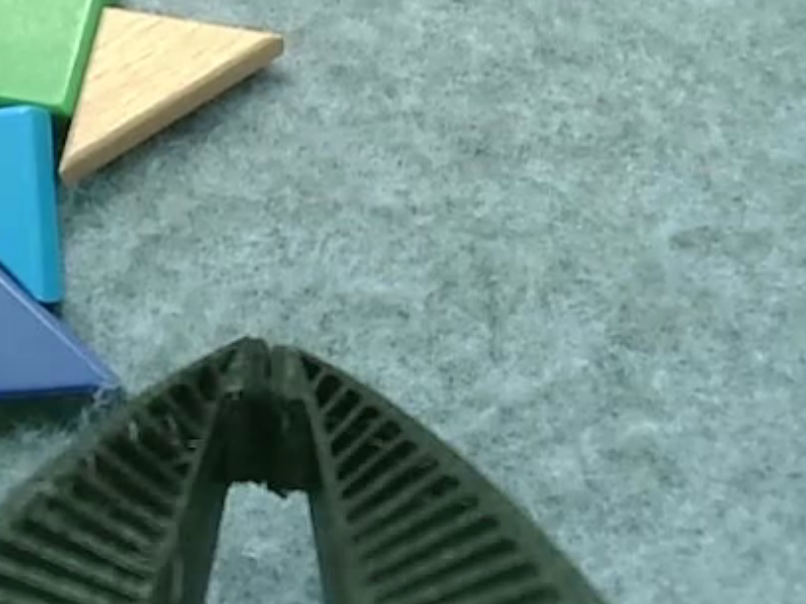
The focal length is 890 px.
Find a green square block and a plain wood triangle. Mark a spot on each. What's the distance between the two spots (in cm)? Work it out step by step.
Green square block: at (6, 10), depth ≈ 16.7 cm
Plain wood triangle: at (155, 66), depth ≈ 16.5 cm
Offset across the image ≈ 3.0 cm
Depth offset = 16.7 − 16.5 = 0.2 cm
Distance = √(offset across the image² + depth offset²) = √(3.0² + 0.2²) = 3.0 cm
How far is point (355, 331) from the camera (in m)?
0.162
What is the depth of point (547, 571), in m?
0.084
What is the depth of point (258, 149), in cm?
17.2
